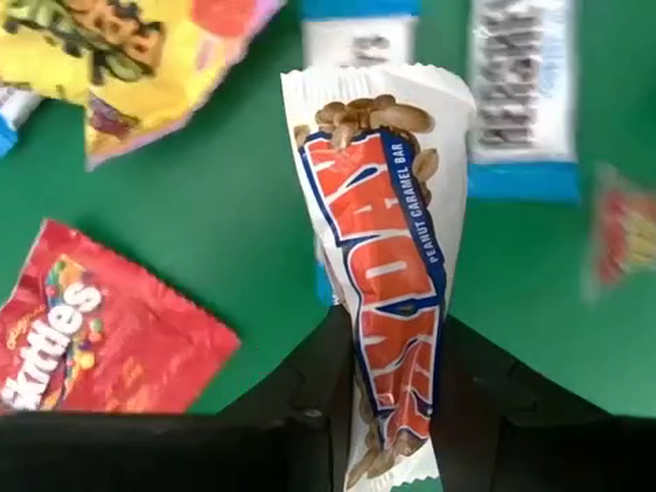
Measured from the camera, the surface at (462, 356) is 8cm away.
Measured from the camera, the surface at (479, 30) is 13cm away.
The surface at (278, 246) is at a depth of 15cm.
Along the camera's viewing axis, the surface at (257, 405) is 6cm out.
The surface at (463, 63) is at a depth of 13cm.
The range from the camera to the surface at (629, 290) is 14cm.
